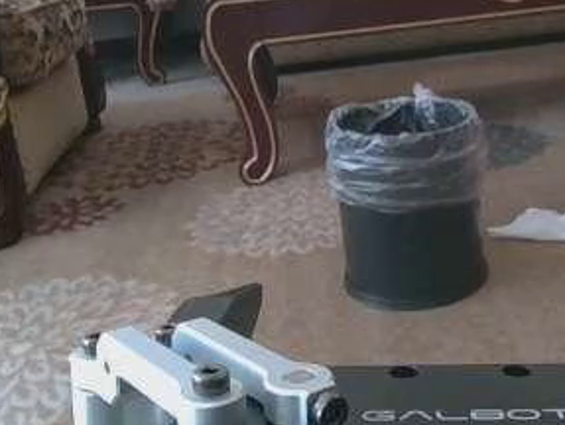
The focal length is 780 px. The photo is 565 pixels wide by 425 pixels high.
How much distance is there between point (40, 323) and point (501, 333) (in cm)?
69.8

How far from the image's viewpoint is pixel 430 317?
1098mm

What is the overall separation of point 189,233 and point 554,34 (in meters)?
1.866

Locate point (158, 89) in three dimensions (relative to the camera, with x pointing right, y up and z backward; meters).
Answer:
(-0.444, 0.452, -2.892)

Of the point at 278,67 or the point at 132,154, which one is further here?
the point at 278,67

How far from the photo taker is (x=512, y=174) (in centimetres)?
156.9

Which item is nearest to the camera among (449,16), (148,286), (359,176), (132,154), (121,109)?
(359,176)

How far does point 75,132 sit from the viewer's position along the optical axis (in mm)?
2129

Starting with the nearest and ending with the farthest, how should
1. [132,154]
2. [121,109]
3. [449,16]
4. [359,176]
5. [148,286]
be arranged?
[359,176], [148,286], [449,16], [132,154], [121,109]

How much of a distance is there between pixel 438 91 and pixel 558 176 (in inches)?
32.36

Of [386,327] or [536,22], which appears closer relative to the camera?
[386,327]

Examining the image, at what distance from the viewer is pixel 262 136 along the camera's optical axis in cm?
170.2

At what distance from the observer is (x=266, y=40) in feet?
5.280

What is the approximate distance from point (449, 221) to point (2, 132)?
0.909 metres

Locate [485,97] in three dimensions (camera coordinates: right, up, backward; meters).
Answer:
(0.583, 0.329, -2.164)

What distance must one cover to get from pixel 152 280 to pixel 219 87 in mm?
1436

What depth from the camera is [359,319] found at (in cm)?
112.5

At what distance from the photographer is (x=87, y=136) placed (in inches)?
92.41

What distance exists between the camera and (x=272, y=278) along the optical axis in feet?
4.266

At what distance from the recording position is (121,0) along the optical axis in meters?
2.792

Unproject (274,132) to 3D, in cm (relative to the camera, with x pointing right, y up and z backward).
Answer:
(-1.4, 17.6, -171.5)

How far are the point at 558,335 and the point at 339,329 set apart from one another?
300 millimetres

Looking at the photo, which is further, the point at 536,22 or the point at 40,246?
the point at 536,22
